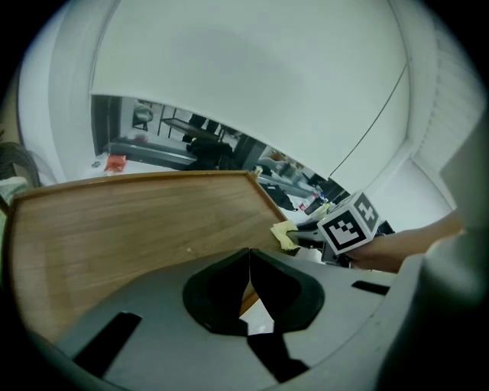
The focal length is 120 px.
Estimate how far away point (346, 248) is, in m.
0.134
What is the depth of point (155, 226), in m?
0.156
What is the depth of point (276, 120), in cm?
49.9
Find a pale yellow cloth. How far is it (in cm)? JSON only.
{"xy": [279, 230], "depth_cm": 28.1}
